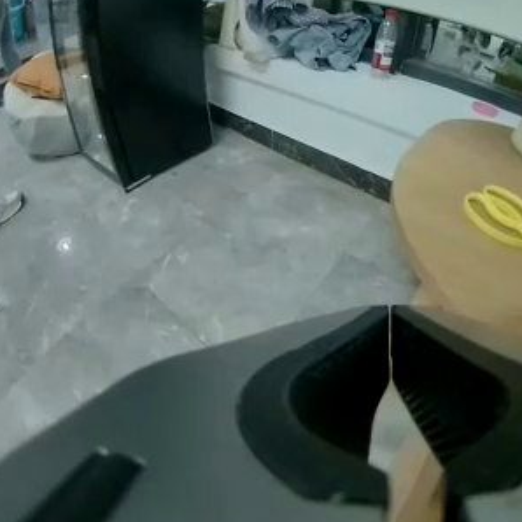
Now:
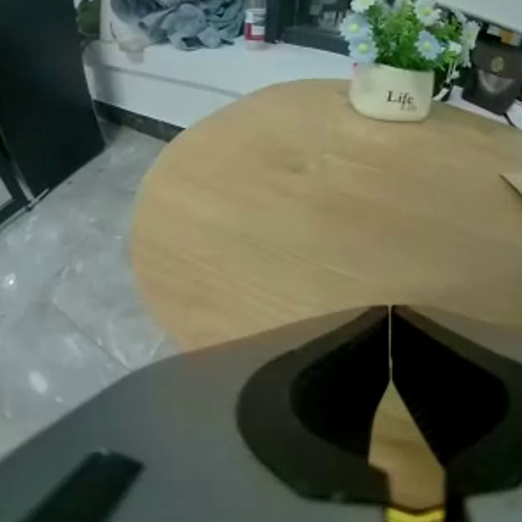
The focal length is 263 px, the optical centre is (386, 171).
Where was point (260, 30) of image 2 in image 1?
[387, 61]
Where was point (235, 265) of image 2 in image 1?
[521, 286]
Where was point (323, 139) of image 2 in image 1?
[517, 181]
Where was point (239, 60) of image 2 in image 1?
[361, 85]
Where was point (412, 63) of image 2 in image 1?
out of view
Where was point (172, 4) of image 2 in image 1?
[303, 23]
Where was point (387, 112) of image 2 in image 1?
out of view
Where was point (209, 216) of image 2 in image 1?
[479, 243]
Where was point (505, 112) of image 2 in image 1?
out of view
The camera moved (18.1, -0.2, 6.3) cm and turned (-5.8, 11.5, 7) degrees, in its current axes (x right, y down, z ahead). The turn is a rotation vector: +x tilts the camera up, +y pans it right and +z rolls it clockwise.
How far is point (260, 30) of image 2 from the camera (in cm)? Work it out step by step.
In image 1: (387, 61)
Lens distortion: too large to triangulate
Depth ≈ 71.6 cm
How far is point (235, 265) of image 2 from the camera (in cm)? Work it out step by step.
In image 1: (521, 286)
Lens distortion: too large to triangulate
Depth ≈ 15.9 cm
